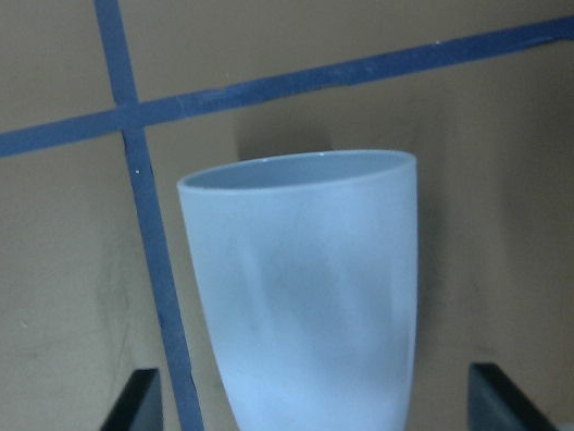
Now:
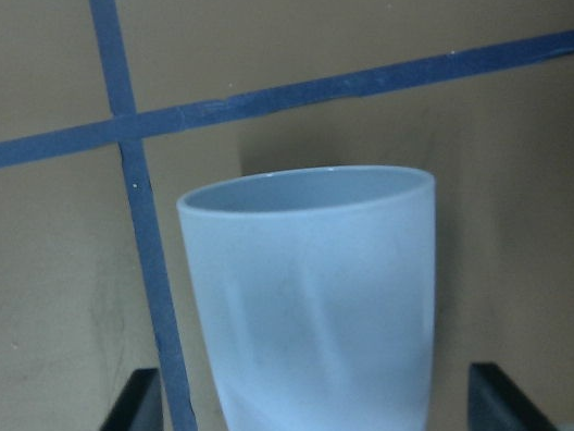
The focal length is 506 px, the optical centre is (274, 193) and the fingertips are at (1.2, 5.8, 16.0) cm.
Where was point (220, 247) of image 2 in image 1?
[217, 223]
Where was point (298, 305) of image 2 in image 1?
[289, 274]
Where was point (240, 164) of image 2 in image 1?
[237, 151]
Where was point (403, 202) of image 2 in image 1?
[386, 180]
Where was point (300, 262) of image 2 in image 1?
[291, 235]
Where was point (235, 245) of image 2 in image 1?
[231, 221]
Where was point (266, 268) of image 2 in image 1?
[260, 241]
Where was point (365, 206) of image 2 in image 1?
[351, 182]
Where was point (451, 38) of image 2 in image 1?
[436, 29]
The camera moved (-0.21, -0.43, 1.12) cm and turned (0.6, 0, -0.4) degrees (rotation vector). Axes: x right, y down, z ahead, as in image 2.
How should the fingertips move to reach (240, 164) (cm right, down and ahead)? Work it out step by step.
In image 1: (237, 151)
Lens distortion: small
With the camera's turn undone = (237, 151) rotated by (-0.6, 0, 0.4) degrees = (237, 156)
Disparity in y = 156 − 164 = -8 px, too small to triangulate
Depth by eye ≈ 20.0 cm
Right of the camera = (x − centre x) × depth ÷ focal length = (240 − 274) × 20.0 ÷ 506 = -1.3 cm
Down from the camera = (y − centre y) × depth ÷ focal length = (164 − 193) × 20.0 ÷ 506 = -1.1 cm
From the fingertips = (right, down, depth) − fingertips = (-1.3, -1.1, 20.0) − (1.2, 5.8, 16.0) = (-2.5, -6.9, 4.0) cm
Between the fingers? no
